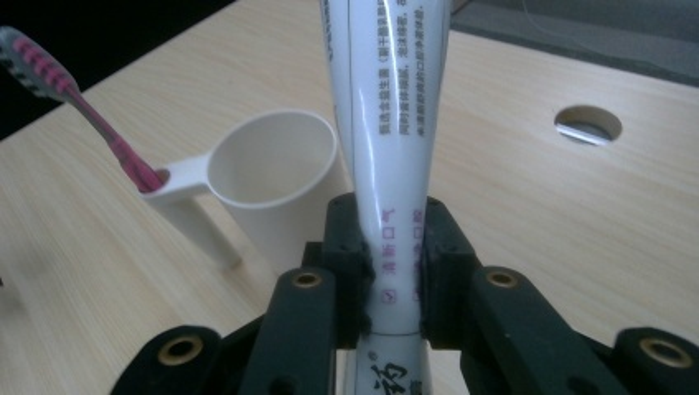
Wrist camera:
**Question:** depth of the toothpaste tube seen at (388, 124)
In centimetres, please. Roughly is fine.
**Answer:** 8 cm

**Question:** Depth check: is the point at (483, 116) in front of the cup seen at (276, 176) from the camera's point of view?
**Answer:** no

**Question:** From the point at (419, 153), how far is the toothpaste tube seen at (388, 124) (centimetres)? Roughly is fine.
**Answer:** 1 cm

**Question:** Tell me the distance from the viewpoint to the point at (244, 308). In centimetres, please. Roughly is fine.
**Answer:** 26 cm

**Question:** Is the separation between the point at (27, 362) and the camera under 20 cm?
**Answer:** no

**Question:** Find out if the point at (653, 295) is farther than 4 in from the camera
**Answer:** yes

